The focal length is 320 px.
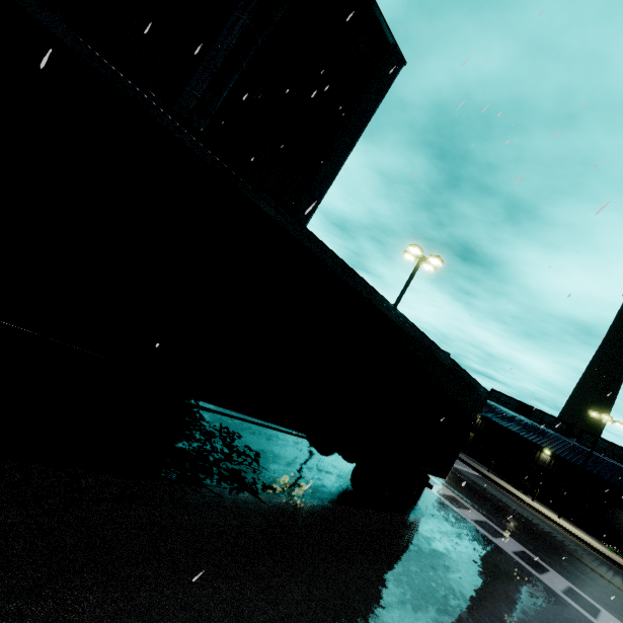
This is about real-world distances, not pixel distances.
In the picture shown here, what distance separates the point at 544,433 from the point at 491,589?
45.2m

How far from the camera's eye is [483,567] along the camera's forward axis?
26.1ft

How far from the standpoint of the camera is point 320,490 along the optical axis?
22.7 ft

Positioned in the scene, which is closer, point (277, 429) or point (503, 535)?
point (277, 429)

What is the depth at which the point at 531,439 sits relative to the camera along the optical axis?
39.4m

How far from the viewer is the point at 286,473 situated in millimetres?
6763

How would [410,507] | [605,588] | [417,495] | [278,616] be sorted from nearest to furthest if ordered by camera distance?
[278,616] → [417,495] → [410,507] → [605,588]

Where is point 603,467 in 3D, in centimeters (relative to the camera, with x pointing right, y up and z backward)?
(3260, -1782, -3623)

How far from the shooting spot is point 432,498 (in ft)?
37.7

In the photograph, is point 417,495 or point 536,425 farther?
point 536,425

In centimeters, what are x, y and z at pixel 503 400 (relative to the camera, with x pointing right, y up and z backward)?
(3013, -1450, -5085)

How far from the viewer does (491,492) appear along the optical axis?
2187cm

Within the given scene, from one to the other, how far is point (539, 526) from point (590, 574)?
18.5 feet

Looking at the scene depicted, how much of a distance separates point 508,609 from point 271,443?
586cm

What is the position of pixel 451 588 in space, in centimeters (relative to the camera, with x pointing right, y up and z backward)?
(262, -525, -605)

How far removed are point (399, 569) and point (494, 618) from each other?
83.6 inches

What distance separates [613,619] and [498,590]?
6650mm

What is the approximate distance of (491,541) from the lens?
10.6 metres

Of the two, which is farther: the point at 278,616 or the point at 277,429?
the point at 277,429

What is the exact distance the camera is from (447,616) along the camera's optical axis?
509cm

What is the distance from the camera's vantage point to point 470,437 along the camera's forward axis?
4882cm

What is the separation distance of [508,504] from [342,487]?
63.5ft

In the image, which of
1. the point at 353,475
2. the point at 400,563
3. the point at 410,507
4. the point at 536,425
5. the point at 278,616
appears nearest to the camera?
the point at 278,616
